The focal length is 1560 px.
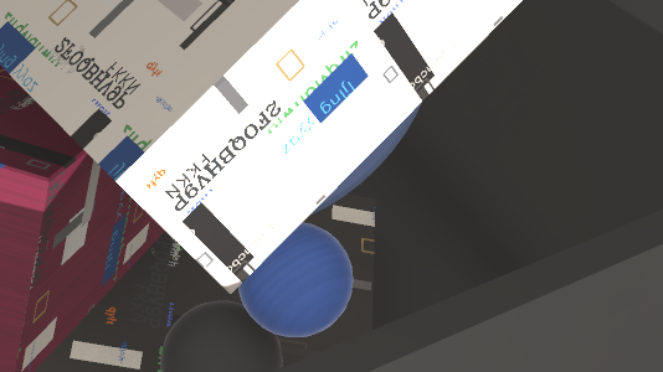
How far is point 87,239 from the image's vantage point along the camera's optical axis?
0.490 m

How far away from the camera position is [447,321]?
41.8cm

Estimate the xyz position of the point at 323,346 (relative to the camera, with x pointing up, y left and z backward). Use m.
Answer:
(-0.061, 0.003, -0.594)

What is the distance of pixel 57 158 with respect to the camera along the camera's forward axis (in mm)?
450

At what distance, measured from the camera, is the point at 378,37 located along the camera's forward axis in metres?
0.406

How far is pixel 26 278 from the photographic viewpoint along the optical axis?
44.5 centimetres

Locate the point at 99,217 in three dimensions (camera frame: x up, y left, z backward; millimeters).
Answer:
(-10, 74, -496)

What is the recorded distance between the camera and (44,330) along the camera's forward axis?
0.472m

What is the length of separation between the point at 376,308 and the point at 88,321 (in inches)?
4.95

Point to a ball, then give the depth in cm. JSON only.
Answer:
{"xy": [299, 284], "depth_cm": 52.0}

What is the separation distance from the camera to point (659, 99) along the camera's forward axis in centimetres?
56.8

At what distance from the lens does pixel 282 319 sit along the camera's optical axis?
0.525 meters
